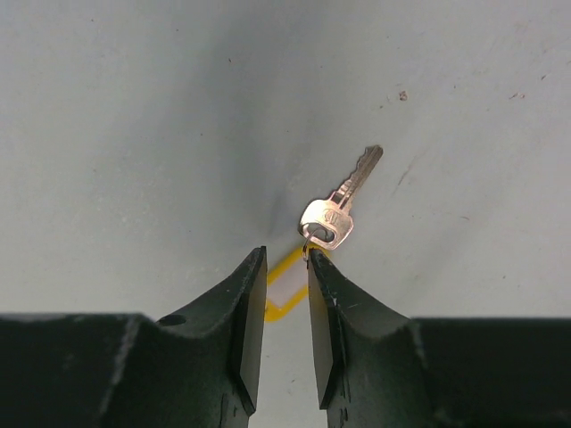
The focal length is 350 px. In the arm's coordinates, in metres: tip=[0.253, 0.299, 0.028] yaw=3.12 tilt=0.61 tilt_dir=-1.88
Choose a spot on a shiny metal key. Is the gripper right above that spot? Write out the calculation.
Shiny metal key: at (333, 218)
Spot straight below the gripper: (280, 241)
Offset right in the picture ≈ 0.026 m
Offset up in the picture ≈ 0.010 m
Picture right, in the arm's axes = (cos(yaw), sin(yaw)) = (cos(3.12), sin(3.12)) = (-1.000, 0.022)
Picture up, in the arm's axes = (-sin(yaw), cos(yaw)) = (-0.022, -1.000)
Move = offset right * picture right + offset up * picture up = 0.026 * (-1.000, 0.022) + 0.010 * (-0.022, -1.000) = (-0.026, -0.009) m
Goal = tip + move = (0.253, 0.299) + (-0.026, -0.009) = (0.227, 0.290) m
Length of the move = sqrt((-0.026)^2 + (-0.009)^2) = 0.028 m
Lined up (within 0.02 m)? 0.028 >= 0.02, so no
